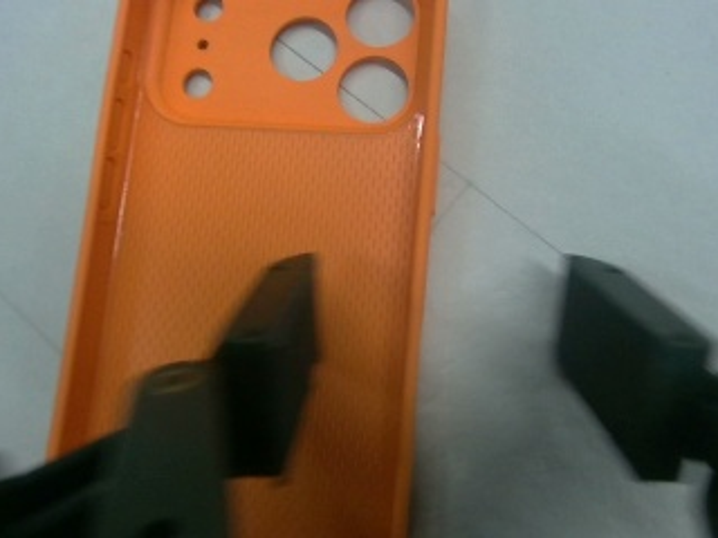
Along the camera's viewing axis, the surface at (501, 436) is 104 mm out.
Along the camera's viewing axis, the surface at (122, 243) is 120 mm out.
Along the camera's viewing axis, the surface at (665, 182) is 107 mm out.
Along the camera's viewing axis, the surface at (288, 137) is 119 mm out.
